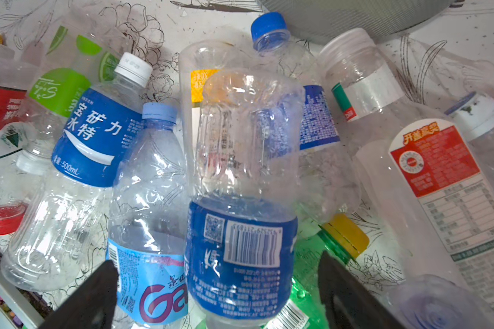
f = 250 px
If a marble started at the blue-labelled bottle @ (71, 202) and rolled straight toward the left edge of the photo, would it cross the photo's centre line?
no
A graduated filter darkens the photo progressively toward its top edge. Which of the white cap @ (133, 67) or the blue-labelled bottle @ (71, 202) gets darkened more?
the white cap
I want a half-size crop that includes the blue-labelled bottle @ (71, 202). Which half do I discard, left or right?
right
